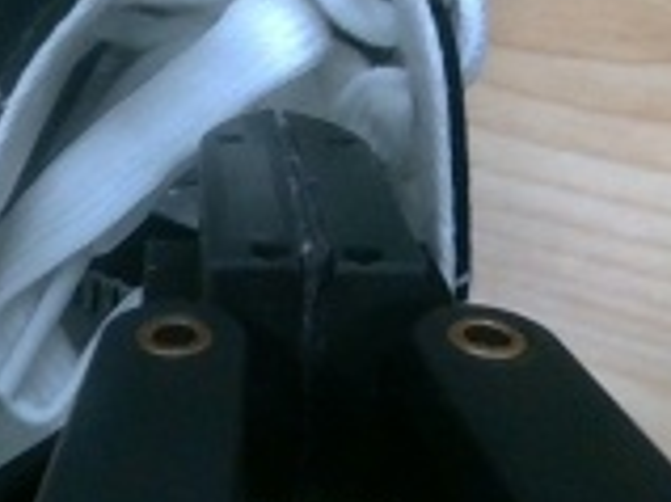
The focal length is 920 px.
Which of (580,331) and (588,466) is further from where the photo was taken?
(580,331)

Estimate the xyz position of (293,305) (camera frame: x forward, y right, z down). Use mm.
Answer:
(83, -4, 5)

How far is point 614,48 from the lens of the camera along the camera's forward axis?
0.663ft

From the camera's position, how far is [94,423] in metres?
0.063

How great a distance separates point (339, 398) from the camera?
0.084 meters

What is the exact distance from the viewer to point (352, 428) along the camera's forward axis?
0.085 meters

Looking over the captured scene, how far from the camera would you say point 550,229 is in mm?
184

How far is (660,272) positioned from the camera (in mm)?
186

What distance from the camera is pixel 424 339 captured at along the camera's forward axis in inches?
3.03

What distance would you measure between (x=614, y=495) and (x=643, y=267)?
0.132m

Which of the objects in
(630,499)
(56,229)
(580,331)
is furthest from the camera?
(580,331)

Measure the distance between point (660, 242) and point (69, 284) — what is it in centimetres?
11.9

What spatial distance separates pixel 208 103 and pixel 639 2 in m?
0.129

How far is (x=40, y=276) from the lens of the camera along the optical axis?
11.6cm

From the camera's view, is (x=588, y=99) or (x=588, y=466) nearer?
(x=588, y=466)

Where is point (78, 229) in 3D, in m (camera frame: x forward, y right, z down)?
(0.114, -0.033, -0.003)

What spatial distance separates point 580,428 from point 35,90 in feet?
0.239

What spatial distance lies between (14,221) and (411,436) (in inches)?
2.39

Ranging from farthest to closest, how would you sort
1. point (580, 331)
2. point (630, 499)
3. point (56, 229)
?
1. point (580, 331)
2. point (56, 229)
3. point (630, 499)

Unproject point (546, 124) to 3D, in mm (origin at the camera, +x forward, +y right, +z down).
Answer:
(192, 42, -26)

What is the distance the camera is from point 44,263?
11.4cm

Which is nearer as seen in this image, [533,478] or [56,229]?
[533,478]

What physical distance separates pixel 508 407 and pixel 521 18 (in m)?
0.146
